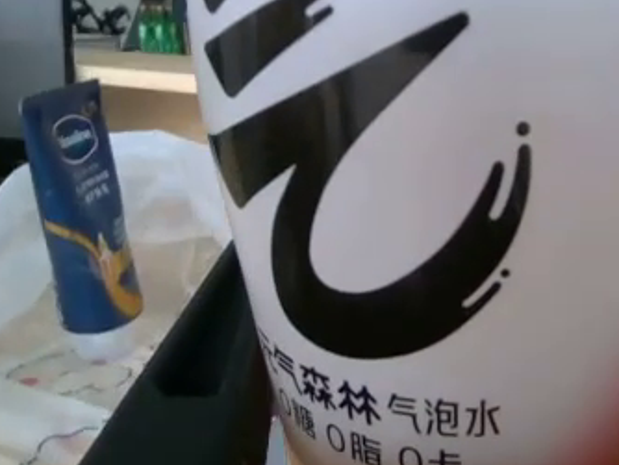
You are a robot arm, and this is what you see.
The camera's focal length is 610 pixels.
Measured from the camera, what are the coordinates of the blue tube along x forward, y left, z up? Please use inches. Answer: (15.6, 8.6, 2.6)
